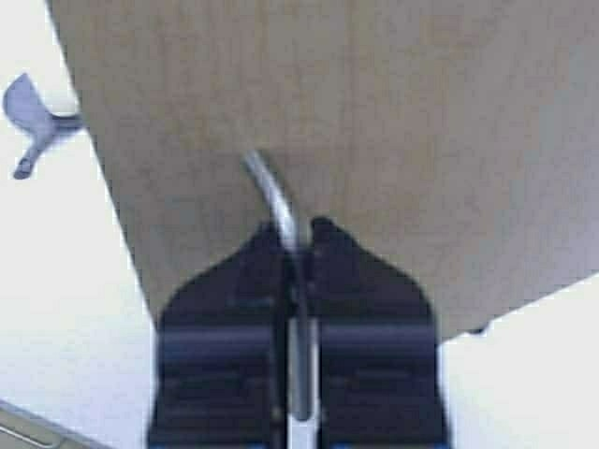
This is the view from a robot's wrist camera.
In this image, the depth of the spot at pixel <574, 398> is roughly 0.58 m.
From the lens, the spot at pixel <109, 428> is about 0.56 m away.
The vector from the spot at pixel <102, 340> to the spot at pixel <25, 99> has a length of 0.38 m.
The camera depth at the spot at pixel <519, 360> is 0.61 m.
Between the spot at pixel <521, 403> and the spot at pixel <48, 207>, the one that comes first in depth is the spot at pixel <521, 403>.
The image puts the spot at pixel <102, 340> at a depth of 0.62 m.
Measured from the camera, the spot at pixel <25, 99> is 0.81 m away.
